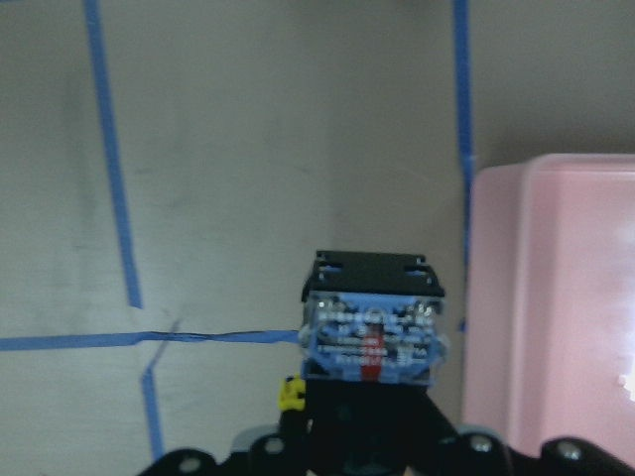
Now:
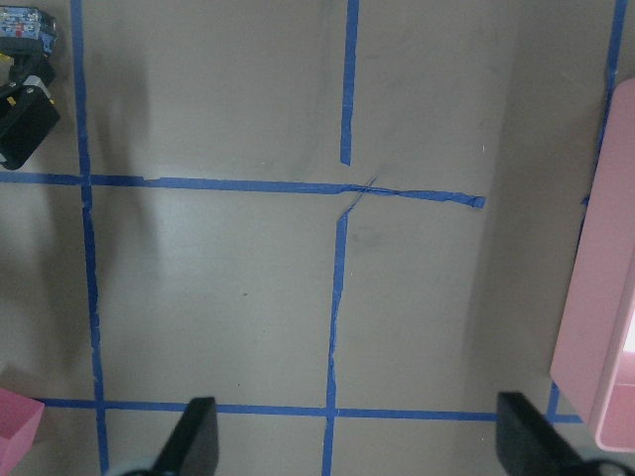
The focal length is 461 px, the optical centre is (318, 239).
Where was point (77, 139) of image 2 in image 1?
out of view
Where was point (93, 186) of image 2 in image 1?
out of view
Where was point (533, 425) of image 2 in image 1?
on the gripper
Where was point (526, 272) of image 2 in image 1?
hidden
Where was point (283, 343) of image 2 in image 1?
out of view
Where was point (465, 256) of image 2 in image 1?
hidden
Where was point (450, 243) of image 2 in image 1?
hidden
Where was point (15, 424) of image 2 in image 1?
out of view
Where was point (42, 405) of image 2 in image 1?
out of view
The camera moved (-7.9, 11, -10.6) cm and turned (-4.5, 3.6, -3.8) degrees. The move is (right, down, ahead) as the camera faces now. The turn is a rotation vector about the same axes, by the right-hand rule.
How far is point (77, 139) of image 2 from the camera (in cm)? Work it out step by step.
In image 1: out of view, so can't triangulate
Depth ≈ 42.1 cm
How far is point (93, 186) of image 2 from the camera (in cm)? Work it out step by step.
In image 1: out of view, so can't triangulate
Depth ≈ 43.0 cm
